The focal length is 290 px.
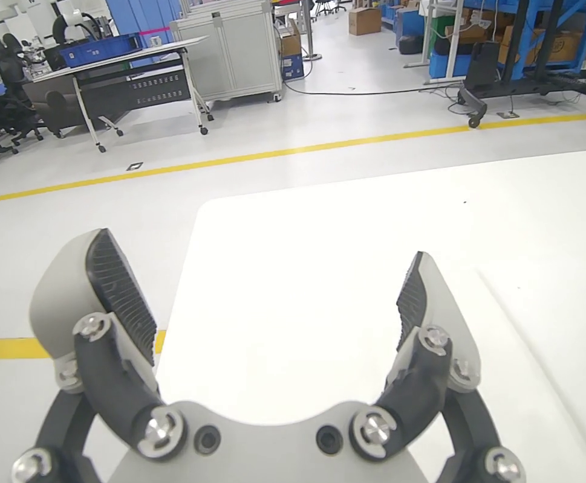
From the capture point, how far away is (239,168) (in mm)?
2094

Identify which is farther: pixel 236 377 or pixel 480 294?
pixel 480 294

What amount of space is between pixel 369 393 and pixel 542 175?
0.451m

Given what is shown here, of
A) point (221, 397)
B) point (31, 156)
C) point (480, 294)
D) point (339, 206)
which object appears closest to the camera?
point (221, 397)

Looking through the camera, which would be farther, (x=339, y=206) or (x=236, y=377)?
(x=339, y=206)

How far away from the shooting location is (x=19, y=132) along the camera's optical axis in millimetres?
3350

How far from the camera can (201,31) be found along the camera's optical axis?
270.0 centimetres

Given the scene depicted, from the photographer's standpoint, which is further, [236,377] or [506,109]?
[506,109]

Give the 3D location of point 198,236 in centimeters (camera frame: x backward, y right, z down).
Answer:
(-44.2, -14.7, -0.7)

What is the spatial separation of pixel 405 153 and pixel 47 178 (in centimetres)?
298.1

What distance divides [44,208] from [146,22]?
5770 millimetres

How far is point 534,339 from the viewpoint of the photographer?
11.11 inches

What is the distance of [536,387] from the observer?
9.97 inches

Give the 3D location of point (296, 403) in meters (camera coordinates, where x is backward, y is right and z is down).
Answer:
(-0.266, 0.004, 0.150)

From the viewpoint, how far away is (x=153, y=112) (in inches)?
130.19

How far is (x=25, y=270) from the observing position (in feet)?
5.018

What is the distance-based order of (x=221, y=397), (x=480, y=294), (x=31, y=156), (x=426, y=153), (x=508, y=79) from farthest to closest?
(x=31, y=156)
(x=508, y=79)
(x=426, y=153)
(x=480, y=294)
(x=221, y=397)

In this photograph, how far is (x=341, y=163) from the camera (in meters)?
2.026

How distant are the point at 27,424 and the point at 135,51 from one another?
2679 mm

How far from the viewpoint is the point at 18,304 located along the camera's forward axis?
1.348 m

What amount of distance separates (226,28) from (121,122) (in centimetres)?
158.2

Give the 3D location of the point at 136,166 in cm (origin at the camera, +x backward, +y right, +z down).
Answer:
(-230.2, -129.5, -62.2)

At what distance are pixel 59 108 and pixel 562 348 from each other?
4045mm
